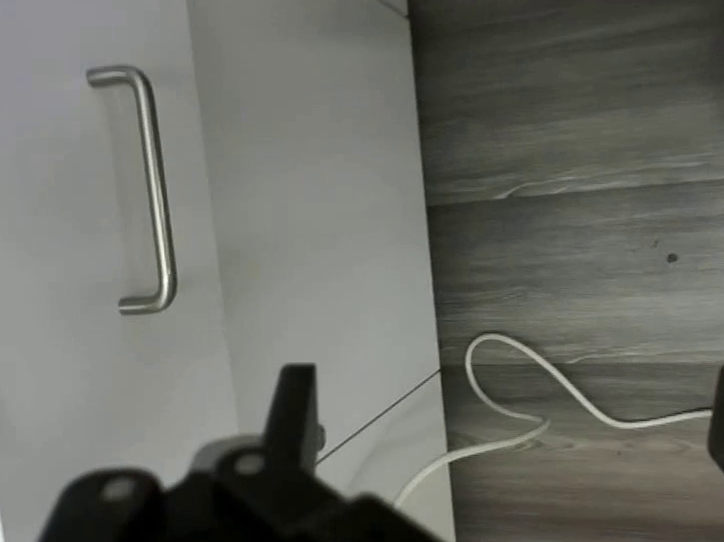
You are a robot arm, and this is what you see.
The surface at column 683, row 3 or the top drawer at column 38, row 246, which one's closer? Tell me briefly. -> The top drawer at column 38, row 246.
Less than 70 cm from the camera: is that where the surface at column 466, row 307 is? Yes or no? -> No
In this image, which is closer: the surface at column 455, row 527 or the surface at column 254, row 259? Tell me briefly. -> Should be the surface at column 254, row 259.
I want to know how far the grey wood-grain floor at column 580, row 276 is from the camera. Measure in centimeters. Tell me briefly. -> Its depth is about 93.4 cm.
